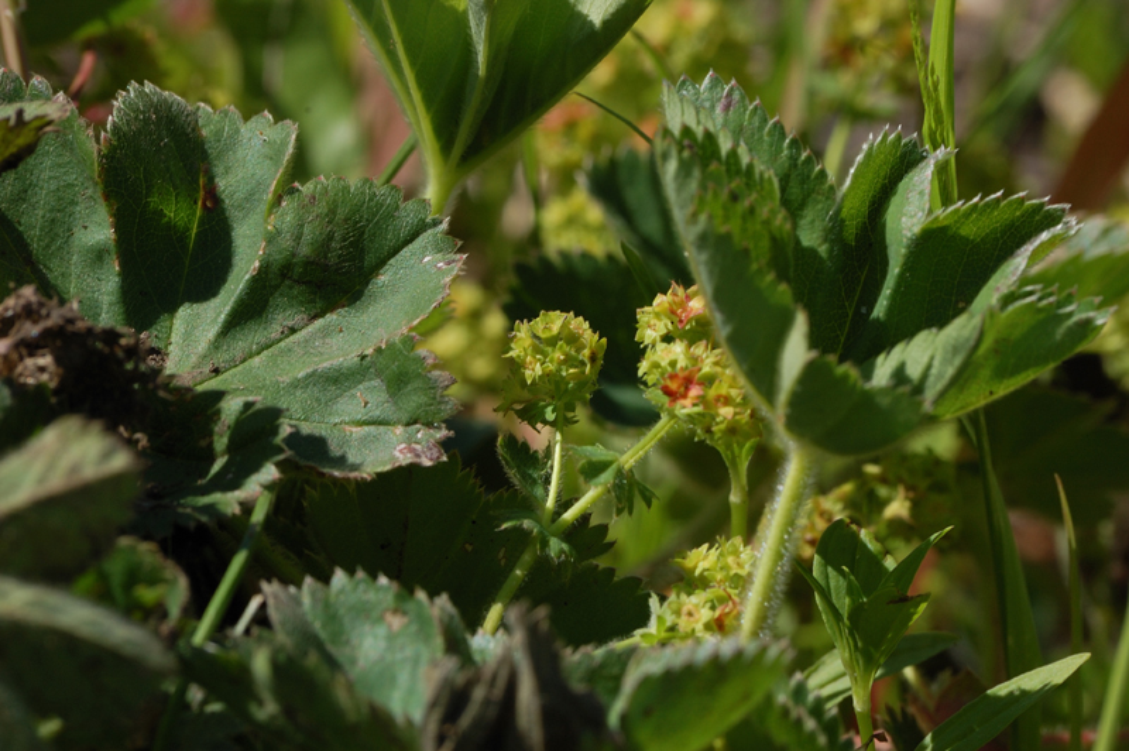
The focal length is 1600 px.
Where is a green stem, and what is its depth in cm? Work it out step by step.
Position in the image: (565, 521)
Edges: (483, 628), (666, 417)
Span in pixels = √((666 - 483)² + (628 - 417)²) = 279 px
Actual span ≈ 2.3 cm
Distance from the camera = focal length × actual span / span in pixels = 1600 × 2.3 / 279 = 13.2 cm
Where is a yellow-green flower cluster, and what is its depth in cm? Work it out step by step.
Position in the image: (693, 371)
Edges: (655, 298), (737, 451)
Span in pixels = √((737 - 655)² + (451 - 298)²) = 174 px
Actual span ≈ 1.4 cm
Distance from the camera = focal length × actual span / span in pixels = 1600 × 1.4 / 174 = 12.9 cm
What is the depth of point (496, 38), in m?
0.142
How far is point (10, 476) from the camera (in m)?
0.100
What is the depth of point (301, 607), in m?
0.113
